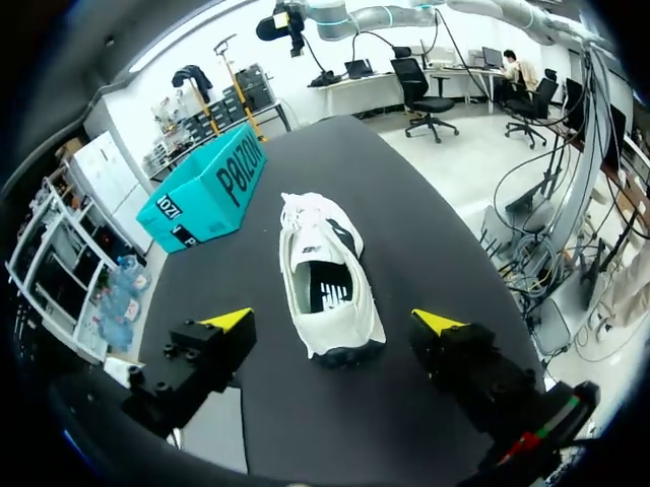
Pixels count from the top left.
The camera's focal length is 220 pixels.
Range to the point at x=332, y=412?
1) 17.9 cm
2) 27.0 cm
1)
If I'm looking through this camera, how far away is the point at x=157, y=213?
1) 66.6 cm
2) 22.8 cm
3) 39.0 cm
3)
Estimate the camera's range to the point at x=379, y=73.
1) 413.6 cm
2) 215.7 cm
2)
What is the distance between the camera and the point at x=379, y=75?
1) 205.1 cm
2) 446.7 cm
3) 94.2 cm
1)
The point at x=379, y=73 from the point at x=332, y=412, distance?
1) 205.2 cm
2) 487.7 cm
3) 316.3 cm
3)
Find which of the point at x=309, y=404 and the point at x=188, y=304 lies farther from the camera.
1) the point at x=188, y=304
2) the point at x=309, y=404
1)
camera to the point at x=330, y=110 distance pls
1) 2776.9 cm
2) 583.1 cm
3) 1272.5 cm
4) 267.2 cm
4)
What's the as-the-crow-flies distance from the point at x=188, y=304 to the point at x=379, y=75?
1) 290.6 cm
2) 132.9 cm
1)
